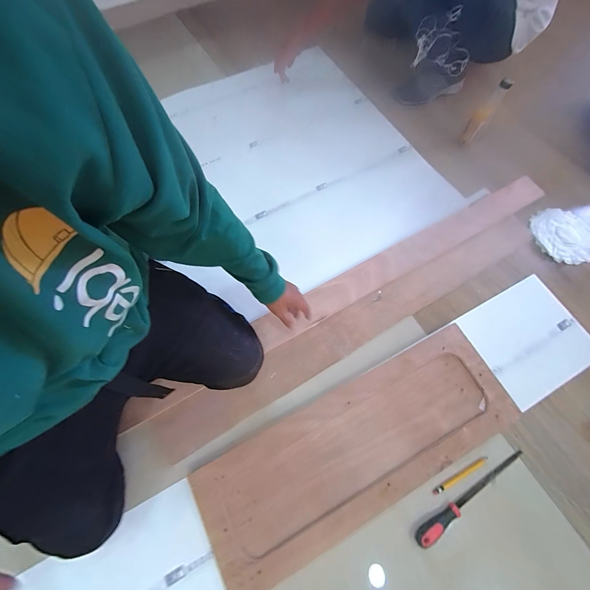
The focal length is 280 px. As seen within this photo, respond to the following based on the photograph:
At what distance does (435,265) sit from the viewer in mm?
759

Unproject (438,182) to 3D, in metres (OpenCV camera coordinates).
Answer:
(0.445, -0.351, 0.878)

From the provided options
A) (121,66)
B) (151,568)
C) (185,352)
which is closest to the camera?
(121,66)

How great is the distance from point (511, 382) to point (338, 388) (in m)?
0.42

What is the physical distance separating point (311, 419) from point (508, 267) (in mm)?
670

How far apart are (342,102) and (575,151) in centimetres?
76.1

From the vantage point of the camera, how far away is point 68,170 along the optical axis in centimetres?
15.3

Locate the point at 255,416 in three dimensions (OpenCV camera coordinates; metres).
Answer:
(-0.090, 0.274, 0.642)

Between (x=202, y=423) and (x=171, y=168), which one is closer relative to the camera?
(x=171, y=168)

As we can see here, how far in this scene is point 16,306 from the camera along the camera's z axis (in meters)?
0.20

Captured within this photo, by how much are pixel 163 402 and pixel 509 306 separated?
0.89 m

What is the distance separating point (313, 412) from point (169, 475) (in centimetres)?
33.3

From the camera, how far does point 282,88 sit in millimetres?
923

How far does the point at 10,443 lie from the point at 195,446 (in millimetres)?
332

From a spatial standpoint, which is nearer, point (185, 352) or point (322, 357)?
point (185, 352)

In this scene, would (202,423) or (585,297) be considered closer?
(202,423)

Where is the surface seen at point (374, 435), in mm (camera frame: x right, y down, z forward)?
(172, 305, 625)

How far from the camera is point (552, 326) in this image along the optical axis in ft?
2.44

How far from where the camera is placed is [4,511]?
15.77 inches

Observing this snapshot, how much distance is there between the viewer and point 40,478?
0.42m

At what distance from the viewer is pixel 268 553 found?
551 mm

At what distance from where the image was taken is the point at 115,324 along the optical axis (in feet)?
1.15

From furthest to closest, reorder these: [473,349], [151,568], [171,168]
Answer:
[473,349], [151,568], [171,168]
